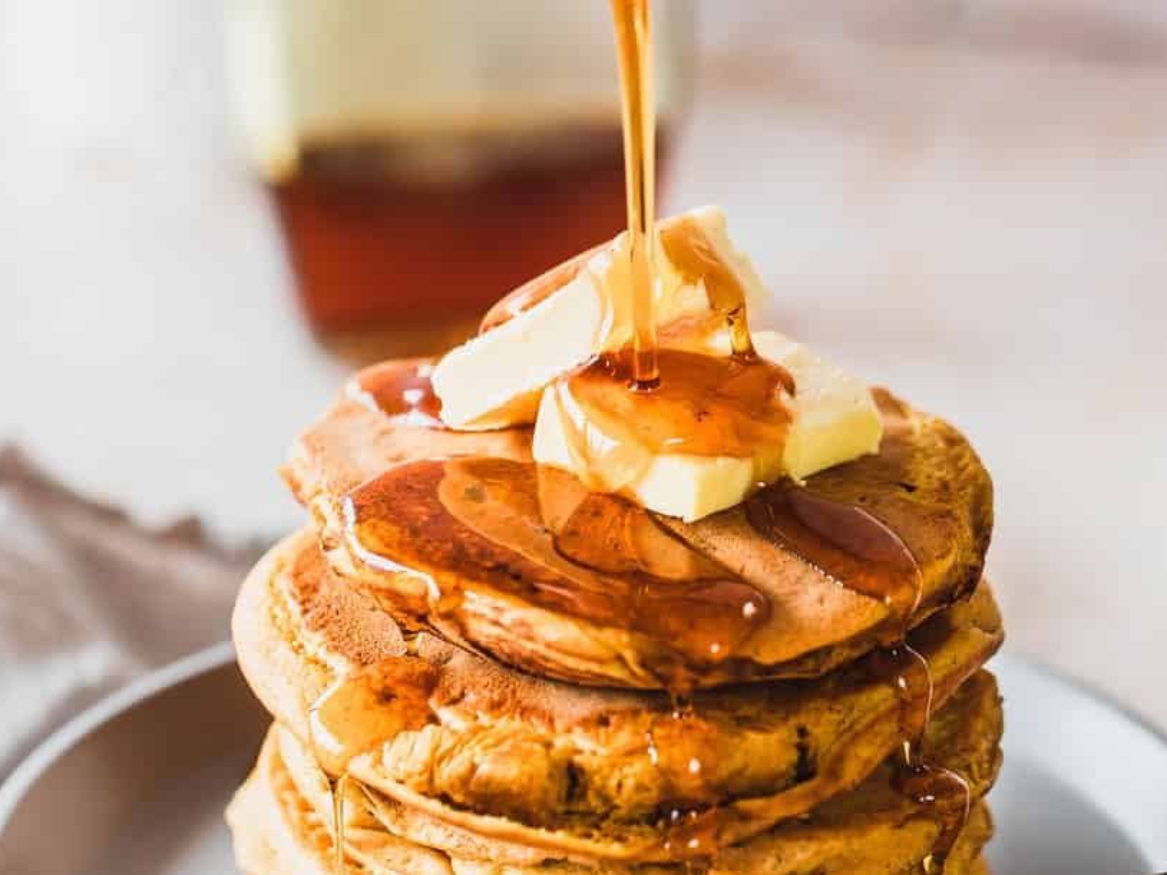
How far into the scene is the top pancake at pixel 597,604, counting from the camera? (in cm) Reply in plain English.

Seen from the camera, the top pancake at pixel 597,604 lies at a depth of 54.8 cm.

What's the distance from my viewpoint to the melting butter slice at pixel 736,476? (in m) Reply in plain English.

Measured from the camera, the melting butter slice at pixel 736,476 is 0.573 m away.

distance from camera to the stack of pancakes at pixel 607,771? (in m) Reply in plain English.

The camera sees the stack of pancakes at pixel 607,771 at a depth of 0.555 m.

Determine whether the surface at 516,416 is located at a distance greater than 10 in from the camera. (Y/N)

Y.

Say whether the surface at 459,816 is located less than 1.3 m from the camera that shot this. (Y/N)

Y.

